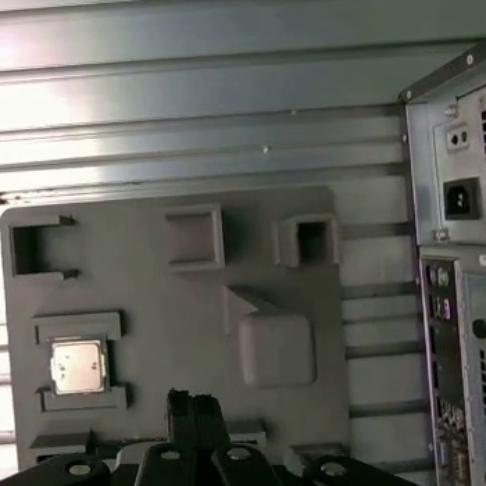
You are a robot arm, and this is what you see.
Is the horizontal gap from the cpu to the left edge bigger than half the image width?
No.
If an object at the centre and the cpu were listed from left to right, would the cpu be listed before or after the centre object?
Before.
